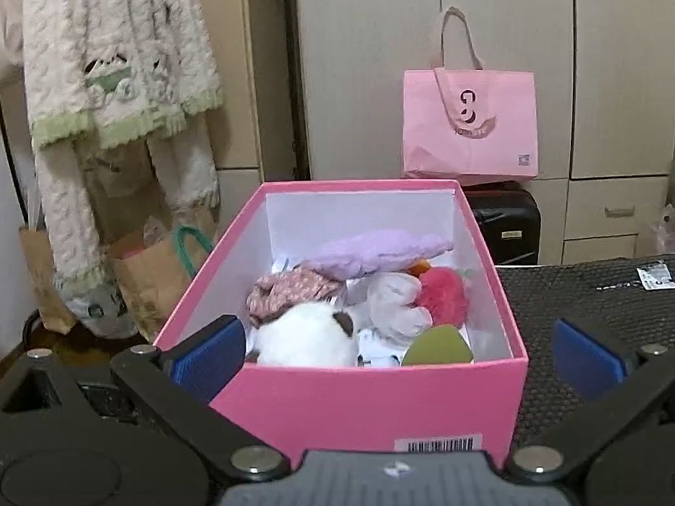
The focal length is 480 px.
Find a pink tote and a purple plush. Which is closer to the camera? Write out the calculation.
Pink tote: pixel (468, 123), depth ≈ 108.6 cm
Purple plush: pixel (386, 250), depth ≈ 40.7 cm
Comparison: 40.7 < 108.6
Closer to the camera: purple plush
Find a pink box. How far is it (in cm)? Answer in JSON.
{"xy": [371, 410], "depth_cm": 23.2}
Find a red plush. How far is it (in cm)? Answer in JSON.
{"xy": [443, 294], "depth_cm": 40.9}
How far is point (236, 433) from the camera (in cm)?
6.7
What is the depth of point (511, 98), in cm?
108.0
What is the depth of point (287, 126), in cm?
147.7
